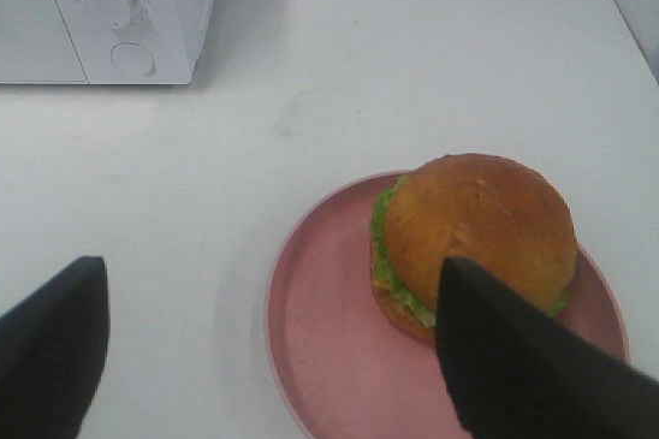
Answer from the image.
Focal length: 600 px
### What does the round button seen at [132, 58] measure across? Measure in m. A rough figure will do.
Around 0.04 metres, I'd say.

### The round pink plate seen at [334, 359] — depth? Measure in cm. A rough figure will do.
37 centimetres, roughly.

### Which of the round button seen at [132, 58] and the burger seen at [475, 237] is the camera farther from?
Probably the round button.

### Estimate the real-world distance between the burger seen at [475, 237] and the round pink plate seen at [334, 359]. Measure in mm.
Roughly 118 millimetres in a straight line.

